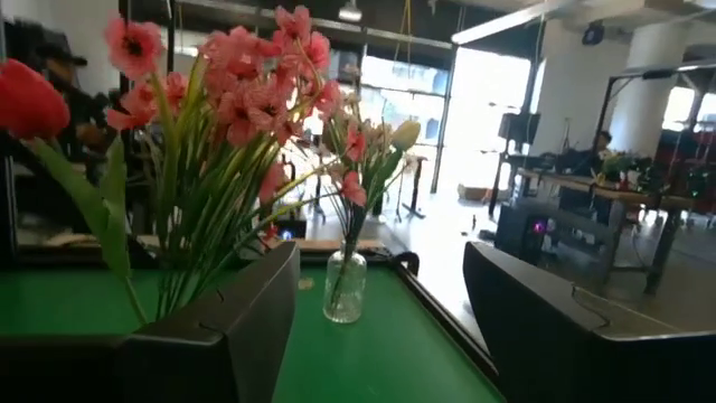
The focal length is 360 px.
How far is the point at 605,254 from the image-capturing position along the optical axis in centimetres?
293.1

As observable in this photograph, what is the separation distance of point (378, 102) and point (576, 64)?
2573 millimetres

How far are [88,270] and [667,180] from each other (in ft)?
12.908

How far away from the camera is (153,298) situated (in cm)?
60.6

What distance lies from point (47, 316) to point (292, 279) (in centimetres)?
63.6

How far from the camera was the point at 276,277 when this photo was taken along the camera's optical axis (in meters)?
0.080

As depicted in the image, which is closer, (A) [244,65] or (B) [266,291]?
(B) [266,291]

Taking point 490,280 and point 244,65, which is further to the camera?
point 244,65

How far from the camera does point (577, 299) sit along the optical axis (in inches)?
2.78

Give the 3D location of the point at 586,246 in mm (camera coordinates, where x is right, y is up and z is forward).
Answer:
(2084, -444, 3259)

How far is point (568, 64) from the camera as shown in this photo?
15.146ft

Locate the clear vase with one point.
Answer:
(345,284)

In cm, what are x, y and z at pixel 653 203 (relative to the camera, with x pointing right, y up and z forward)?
(238.3, -4.5, 287.7)

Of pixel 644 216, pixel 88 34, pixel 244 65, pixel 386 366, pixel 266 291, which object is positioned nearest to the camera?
pixel 266 291

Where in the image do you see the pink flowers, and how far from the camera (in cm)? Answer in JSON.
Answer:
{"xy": [225, 78], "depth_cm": 22.2}

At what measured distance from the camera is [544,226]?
11.458 ft

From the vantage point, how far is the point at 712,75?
3.462m

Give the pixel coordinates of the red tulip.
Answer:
(28, 102)

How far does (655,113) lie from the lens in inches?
141.02

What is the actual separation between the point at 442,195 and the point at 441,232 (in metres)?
1.238
